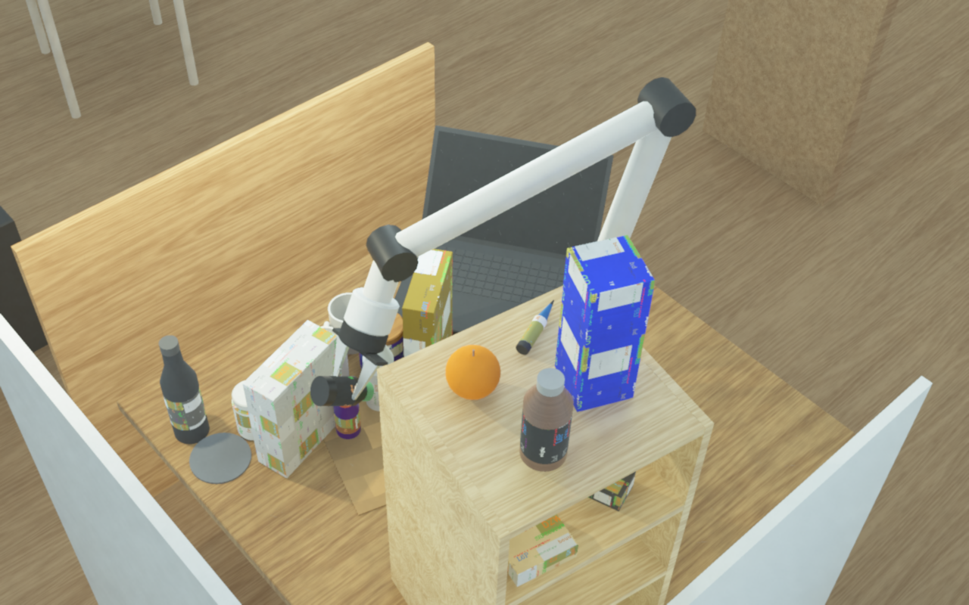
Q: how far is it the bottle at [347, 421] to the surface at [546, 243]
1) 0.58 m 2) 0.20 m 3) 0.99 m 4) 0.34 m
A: 1) 0.58 m
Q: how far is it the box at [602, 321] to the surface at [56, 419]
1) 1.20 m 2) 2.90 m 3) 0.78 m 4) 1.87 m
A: 3) 0.78 m
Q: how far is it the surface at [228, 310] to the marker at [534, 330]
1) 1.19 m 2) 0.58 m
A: 1) 1.19 m
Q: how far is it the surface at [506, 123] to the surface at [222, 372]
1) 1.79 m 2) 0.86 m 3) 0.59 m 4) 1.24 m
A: 1) 1.79 m
